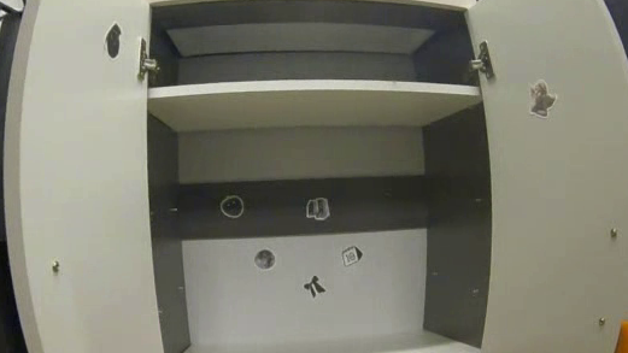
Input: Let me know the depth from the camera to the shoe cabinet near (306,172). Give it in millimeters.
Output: 761
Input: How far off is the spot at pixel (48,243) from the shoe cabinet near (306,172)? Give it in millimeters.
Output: 574
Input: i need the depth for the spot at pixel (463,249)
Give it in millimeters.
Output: 605
